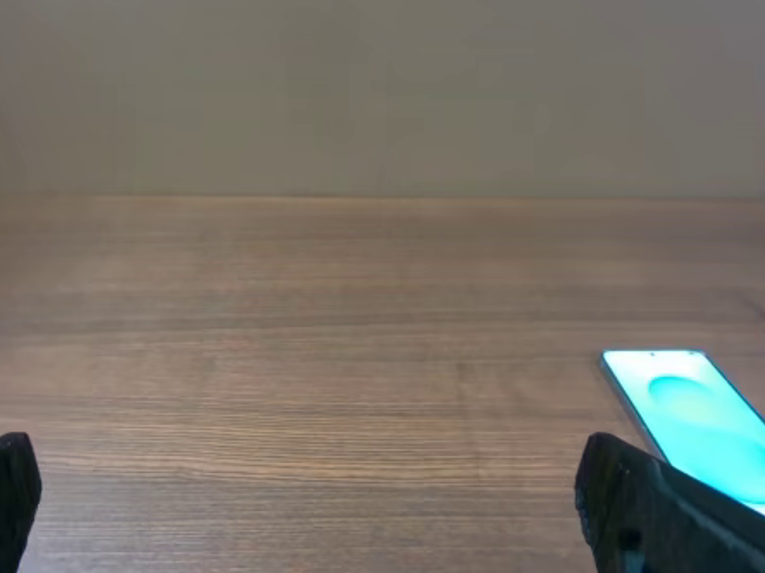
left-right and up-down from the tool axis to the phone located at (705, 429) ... right: 8.8 in / down: 6.0 in
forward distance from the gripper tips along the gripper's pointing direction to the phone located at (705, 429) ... 6.8 in
